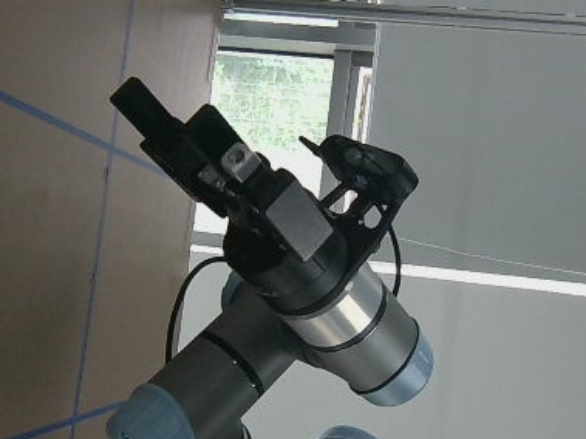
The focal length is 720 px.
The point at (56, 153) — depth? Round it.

Around 0.9 m.

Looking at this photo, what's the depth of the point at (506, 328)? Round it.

Around 2.4 m.

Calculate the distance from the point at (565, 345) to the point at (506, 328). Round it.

Around 0.2 m.

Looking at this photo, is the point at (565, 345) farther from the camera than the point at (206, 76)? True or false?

True.

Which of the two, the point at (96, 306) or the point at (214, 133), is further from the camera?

The point at (96, 306).

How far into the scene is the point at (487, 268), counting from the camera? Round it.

Around 2.4 m.

